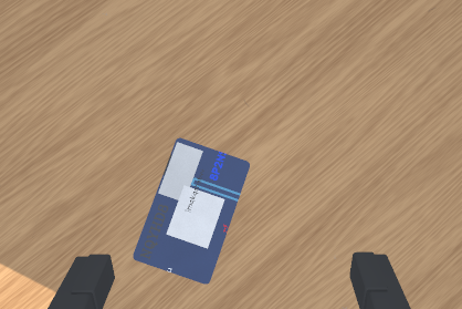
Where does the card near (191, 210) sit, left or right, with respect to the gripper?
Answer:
Left.
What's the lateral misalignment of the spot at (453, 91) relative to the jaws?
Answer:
Right: 16 cm.
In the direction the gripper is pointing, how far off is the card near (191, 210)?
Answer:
10 cm.
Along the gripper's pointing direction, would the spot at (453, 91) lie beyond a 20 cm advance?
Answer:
Nope.
